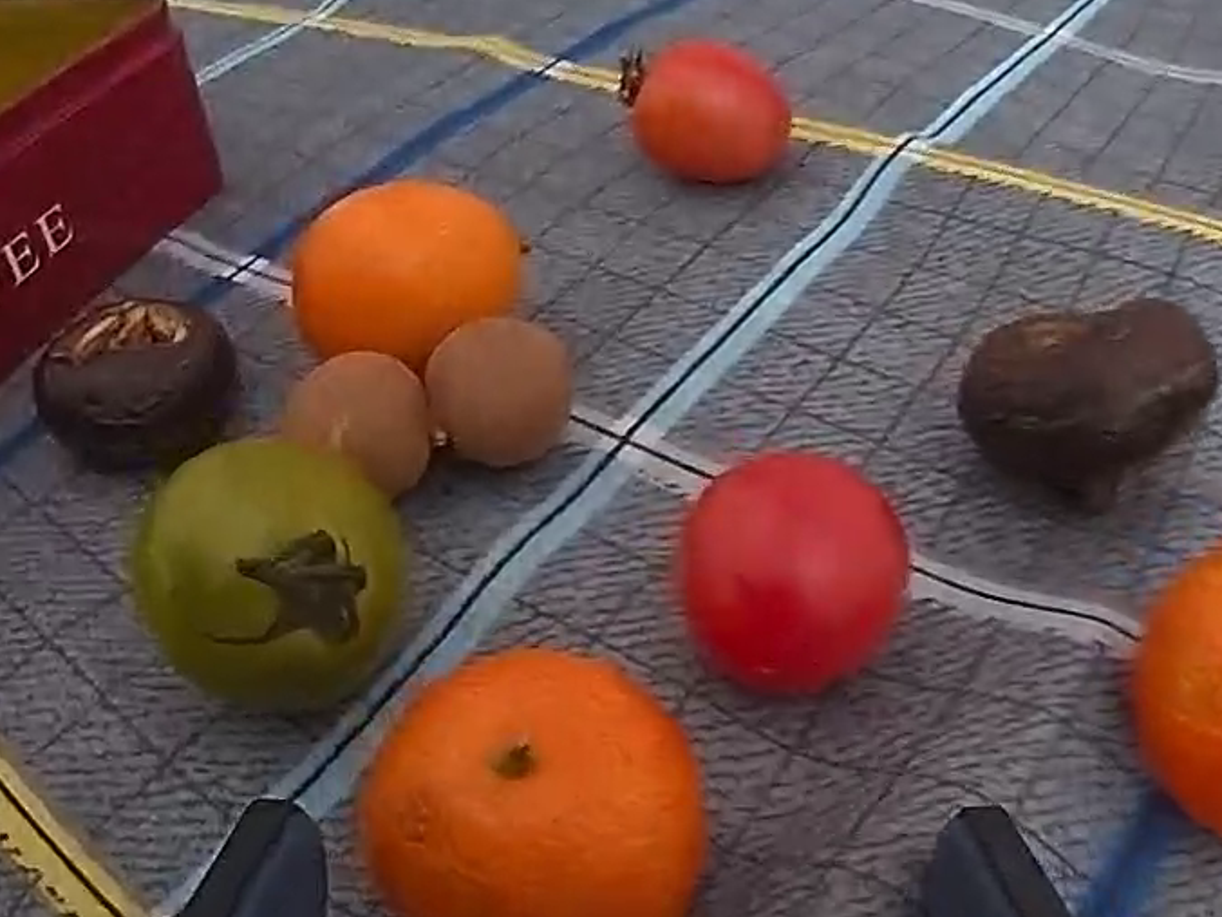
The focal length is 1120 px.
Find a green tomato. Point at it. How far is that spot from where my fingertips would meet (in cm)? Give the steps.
Where the fingertips would meet: pixel (632, 831), depth ≈ 12.9 cm
Green tomato: pixel (261, 561), depth ≈ 13.1 cm
Ahead = object depth - fingertip depth = 13.1 - 12.9 = 0.2 cm
Right of the fingertips ≈ -4.5 cm
Down from the fingertips ≈ -3.2 cm
Total distance = √(ahead² + right² + down²) = √(0.2² + (-4.5)² + (-3.2)²) = 5.5 cm
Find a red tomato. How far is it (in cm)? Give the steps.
Location: (794, 552)
Opposite edges: (792, 453), (792, 693)
Size in the image = 693 - 453 = 240 px
Actual size ≈ 3.1 cm
Depth = focal length × actual size / size in the image = 1120 × 3.1 / 240 = 14.5 cm
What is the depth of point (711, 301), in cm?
21.0
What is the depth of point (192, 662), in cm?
13.5
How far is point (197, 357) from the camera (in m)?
0.183
